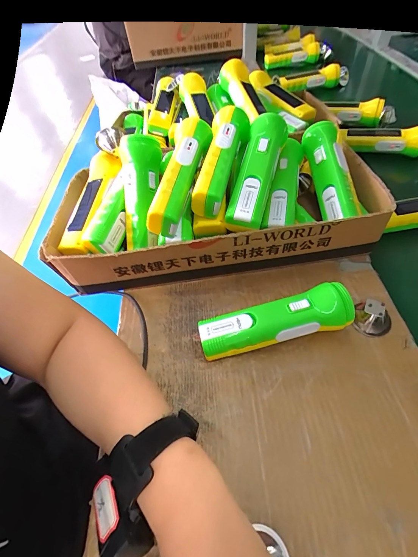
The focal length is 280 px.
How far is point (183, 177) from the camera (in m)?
0.327
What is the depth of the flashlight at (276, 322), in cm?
31.4
